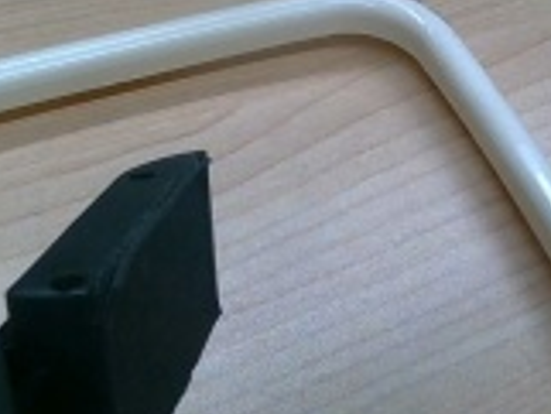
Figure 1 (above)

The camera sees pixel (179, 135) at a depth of 18.1 cm.
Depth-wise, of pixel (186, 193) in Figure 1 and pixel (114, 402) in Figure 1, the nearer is pixel (114, 402) in Figure 1.
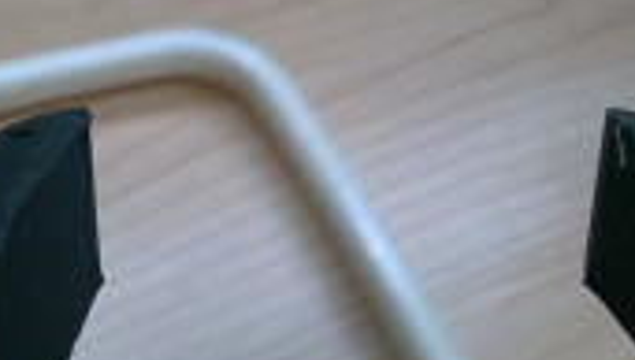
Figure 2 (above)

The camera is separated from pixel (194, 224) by 19.0 cm.
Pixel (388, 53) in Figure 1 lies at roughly 19.3 cm from the camera.
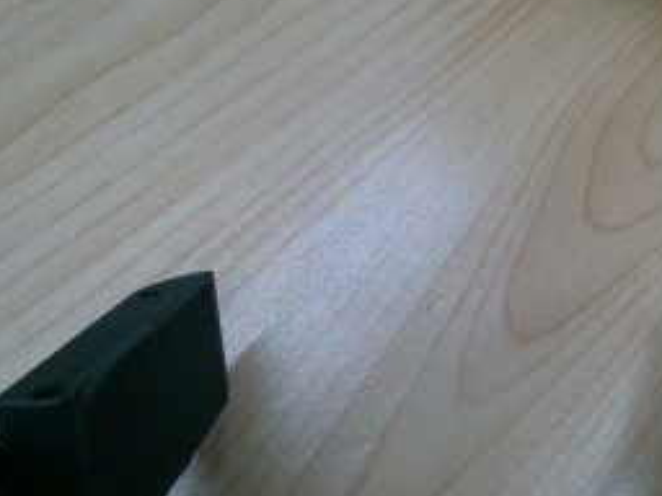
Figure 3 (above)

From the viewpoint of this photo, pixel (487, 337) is 9.9 cm away.
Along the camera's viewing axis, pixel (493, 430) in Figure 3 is 9.1 cm out.
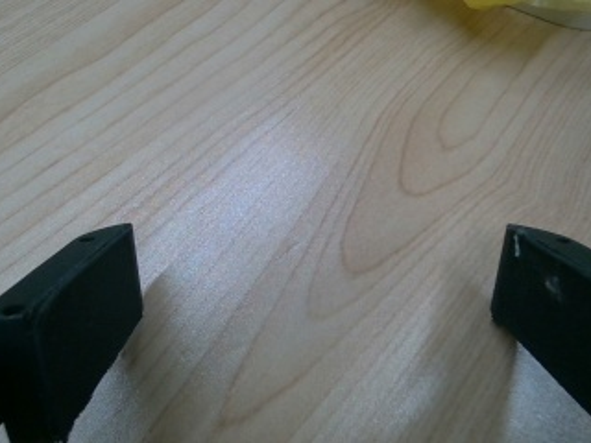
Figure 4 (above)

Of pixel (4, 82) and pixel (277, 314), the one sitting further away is pixel (4, 82).
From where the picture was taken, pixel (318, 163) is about 11.9 cm away.
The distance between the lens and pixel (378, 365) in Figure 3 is 10.0 cm.
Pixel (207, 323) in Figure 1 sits 10.3 cm from the camera.
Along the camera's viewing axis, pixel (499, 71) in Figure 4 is 14.1 cm out.
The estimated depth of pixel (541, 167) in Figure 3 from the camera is 11.6 cm.
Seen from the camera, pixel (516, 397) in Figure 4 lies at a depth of 9.2 cm.
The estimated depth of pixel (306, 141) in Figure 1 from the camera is 17.8 cm.
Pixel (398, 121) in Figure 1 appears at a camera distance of 18.0 cm.
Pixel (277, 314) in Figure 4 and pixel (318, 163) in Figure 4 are 4.7 cm apart.
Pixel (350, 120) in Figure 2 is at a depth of 21.6 cm.
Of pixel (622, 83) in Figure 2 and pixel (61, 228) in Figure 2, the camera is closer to pixel (61, 228) in Figure 2.
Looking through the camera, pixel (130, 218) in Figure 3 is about 12.3 cm away.
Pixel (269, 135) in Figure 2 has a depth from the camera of 20.8 cm.
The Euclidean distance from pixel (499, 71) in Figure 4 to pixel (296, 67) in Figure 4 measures 7.0 cm.
